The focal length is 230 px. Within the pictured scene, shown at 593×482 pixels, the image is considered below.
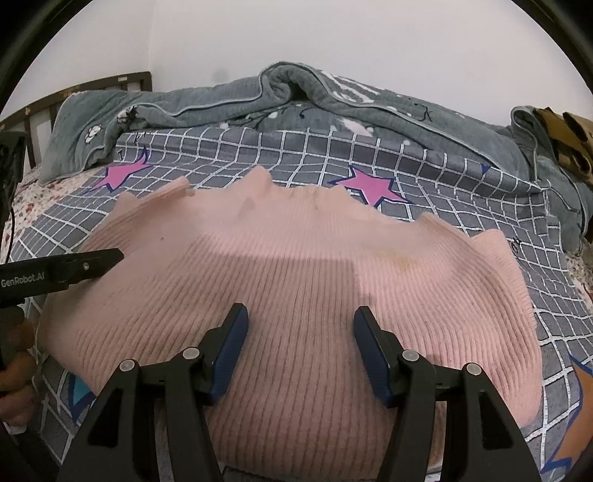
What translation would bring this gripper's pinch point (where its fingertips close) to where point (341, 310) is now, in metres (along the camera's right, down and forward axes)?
(0.022, -0.004, -0.004)

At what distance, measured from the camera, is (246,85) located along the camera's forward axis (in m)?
0.429

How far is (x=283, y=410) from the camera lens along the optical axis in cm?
7.5

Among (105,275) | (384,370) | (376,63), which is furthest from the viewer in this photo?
(376,63)

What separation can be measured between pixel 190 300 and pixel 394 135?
1.407 feet

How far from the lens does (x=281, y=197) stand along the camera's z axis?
0.253 metres

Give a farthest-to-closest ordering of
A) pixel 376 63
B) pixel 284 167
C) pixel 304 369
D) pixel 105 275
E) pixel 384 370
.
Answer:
1. pixel 376 63
2. pixel 284 167
3. pixel 105 275
4. pixel 304 369
5. pixel 384 370

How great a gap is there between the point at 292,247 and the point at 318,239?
2.5 centimetres

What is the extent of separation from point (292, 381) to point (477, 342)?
0.329ft

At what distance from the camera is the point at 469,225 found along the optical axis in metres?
0.260

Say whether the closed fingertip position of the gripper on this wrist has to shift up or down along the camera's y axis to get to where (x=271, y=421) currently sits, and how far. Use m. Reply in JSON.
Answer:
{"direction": "down", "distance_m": 0.029}

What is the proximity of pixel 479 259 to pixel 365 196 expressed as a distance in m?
0.193

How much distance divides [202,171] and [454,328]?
0.391 meters

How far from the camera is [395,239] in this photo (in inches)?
7.55

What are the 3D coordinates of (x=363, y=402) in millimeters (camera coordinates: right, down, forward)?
(26, 62, 78)

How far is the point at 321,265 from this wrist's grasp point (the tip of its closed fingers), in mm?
40

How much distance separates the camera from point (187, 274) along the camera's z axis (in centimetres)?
13.6

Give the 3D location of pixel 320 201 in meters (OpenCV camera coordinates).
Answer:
(0.022, -0.057, 0.250)

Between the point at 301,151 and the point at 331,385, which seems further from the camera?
the point at 301,151

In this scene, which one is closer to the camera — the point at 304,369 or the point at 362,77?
the point at 304,369

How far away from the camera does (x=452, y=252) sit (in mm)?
159

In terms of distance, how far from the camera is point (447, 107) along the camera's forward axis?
0.545m

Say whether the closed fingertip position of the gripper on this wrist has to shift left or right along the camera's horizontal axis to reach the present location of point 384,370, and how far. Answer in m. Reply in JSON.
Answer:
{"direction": "right", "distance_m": 0.028}

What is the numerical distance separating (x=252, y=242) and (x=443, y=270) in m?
0.146

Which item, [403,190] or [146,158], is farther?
[146,158]

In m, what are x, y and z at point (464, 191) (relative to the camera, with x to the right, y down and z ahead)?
(0.319, -0.120, 0.353)

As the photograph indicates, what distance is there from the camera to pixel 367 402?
0.255 ft
